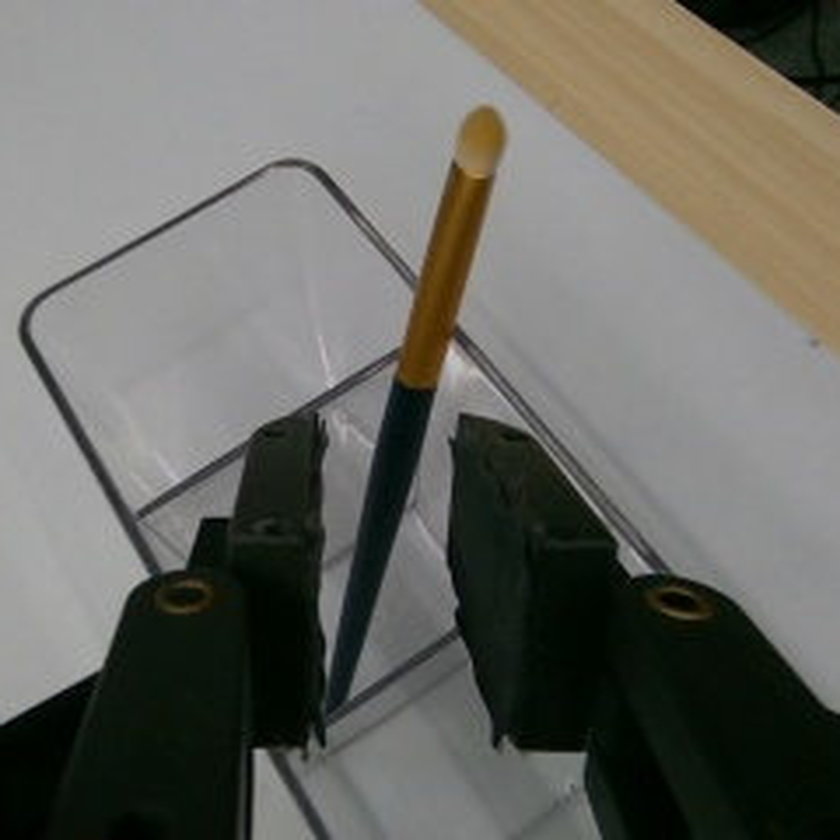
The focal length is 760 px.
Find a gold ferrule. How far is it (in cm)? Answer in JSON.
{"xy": [467, 190], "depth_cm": 10.5}
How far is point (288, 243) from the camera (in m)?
0.26
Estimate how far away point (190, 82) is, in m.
0.29
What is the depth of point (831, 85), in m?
1.27
